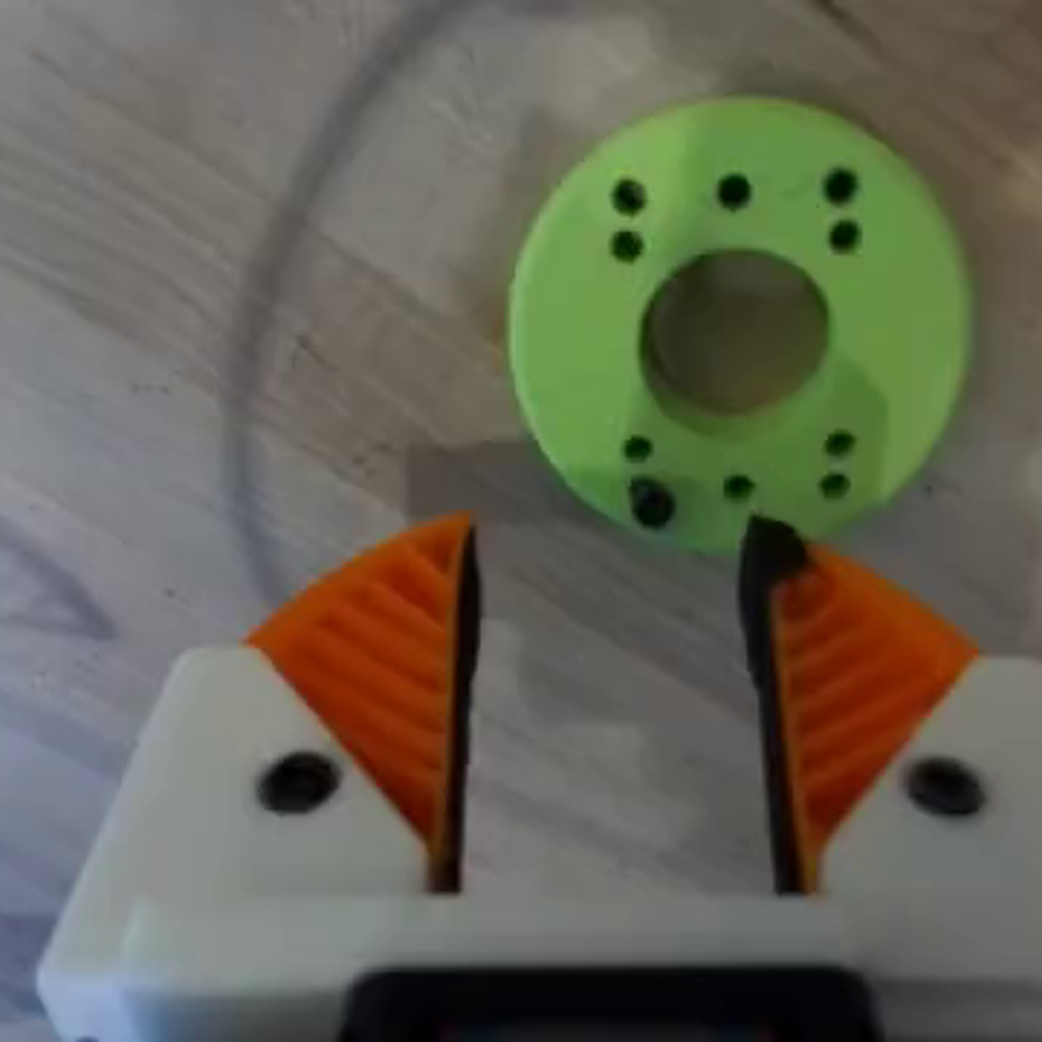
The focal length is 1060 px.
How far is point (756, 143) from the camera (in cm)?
18.8
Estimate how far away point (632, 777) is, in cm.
26.6
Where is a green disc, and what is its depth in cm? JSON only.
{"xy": [742, 175], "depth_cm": 19.0}
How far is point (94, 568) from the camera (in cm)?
25.3
